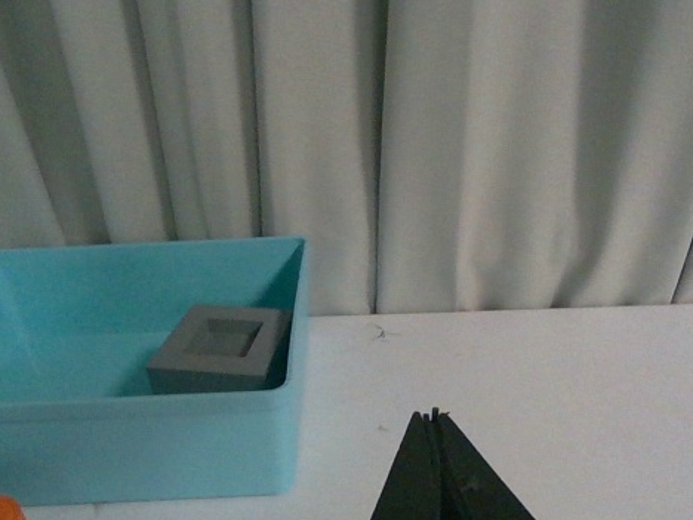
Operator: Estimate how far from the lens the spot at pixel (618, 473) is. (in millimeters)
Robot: 425 mm.
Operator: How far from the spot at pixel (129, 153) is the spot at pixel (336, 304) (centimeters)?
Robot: 25.1 cm.
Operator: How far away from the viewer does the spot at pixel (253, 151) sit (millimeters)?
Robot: 550 mm.
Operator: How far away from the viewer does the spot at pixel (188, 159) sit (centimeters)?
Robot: 54.4 cm.
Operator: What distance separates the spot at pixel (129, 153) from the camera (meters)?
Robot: 0.541 m.
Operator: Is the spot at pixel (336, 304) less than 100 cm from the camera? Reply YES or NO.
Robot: YES.
